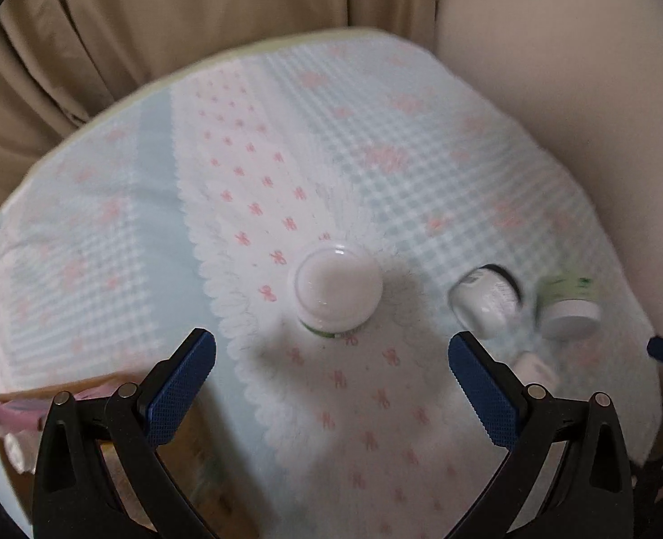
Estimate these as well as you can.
Prompt: Which of these two is further from the camera: point [312, 174], point [235, 56]?
Response: Point [235, 56].

Prompt: the camera and point [168, 310] less than 50 centimetres apart?
Response: Yes.

Prompt: How far is point [286, 223] from where the picture was taken? Roughly is fine.
Response: 26 centimetres.

Prompt: how far away is point [459, 208] from the camera in this shot
Roughly is fine.
Response: 26 centimetres.

Prompt: What distance separates point [211, 388] from the camera? Roughly is fine.
Response: 21 centimetres.

Prompt: What's the z-distance of point [129, 248] from the camera? Roughly is fine.
Response: 26 centimetres.

